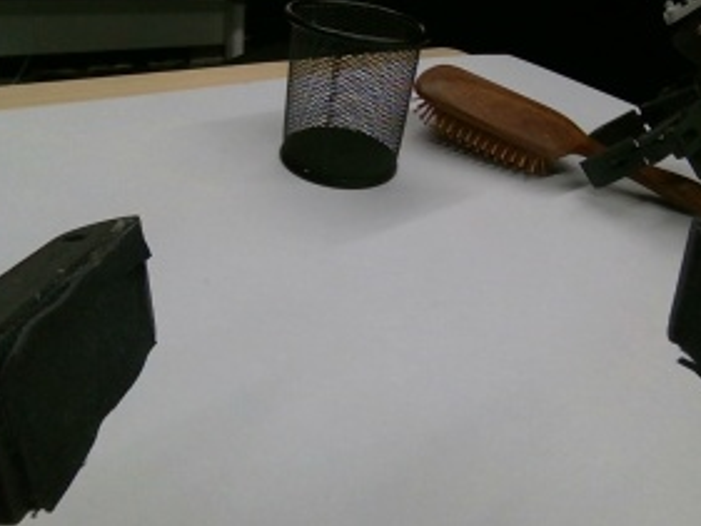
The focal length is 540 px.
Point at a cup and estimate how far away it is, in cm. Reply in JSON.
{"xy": [355, 43], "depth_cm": 30.0}
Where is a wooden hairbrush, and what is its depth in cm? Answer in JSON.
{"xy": [485, 118], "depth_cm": 39.7}
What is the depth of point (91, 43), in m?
1.56
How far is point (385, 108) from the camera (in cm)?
33.4
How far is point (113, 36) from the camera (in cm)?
157.9
